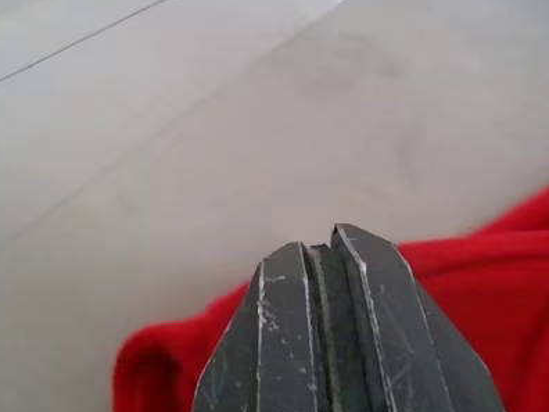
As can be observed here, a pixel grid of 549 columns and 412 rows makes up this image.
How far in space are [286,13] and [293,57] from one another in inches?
0.93

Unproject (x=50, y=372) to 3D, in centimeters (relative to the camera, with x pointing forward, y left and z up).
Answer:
(9.0, 3.8, -2.8)

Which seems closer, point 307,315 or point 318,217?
point 307,315

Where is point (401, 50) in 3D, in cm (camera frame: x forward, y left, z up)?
(17.2, -3.9, 4.8)

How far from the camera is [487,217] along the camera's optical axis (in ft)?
0.407

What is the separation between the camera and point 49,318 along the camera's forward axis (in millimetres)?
97

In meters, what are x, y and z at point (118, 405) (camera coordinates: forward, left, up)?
(0.086, 0.025, -0.032)

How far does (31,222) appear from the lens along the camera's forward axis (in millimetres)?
109

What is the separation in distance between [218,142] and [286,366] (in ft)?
0.265

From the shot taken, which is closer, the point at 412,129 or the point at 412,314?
the point at 412,314

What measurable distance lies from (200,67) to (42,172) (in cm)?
5.4

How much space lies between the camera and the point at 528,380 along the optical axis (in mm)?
95

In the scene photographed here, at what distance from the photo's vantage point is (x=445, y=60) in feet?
0.565

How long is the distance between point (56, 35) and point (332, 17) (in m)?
0.084

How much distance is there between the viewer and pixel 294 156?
0.134 metres

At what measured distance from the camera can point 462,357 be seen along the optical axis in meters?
0.062

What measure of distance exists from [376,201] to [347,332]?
66 millimetres

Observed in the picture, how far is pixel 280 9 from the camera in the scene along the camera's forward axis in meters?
0.177

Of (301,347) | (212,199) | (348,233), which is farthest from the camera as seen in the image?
(212,199)

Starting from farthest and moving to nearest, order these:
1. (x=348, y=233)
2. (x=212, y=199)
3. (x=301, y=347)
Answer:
(x=212, y=199)
(x=348, y=233)
(x=301, y=347)

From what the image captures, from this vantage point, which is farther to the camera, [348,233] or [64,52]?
[64,52]

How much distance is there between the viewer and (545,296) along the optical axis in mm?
104

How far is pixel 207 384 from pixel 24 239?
63 millimetres
